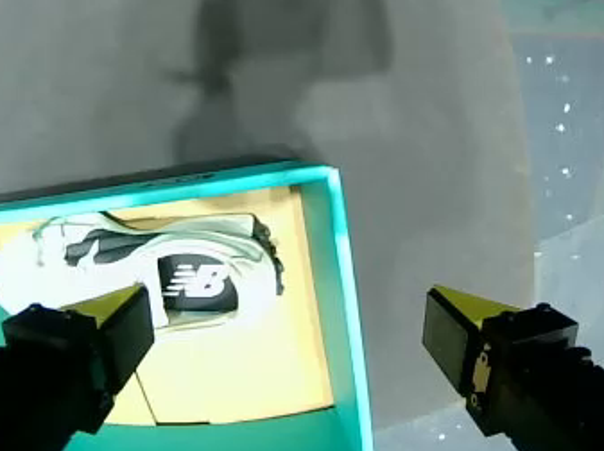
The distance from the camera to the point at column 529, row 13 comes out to 43.6 inches.
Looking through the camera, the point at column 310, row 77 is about 13.8 inches away.
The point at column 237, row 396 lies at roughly 15.6 inches from the camera.
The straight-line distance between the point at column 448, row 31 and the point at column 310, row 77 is 6.7 inches.
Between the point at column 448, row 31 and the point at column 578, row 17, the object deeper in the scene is the point at column 578, row 17.
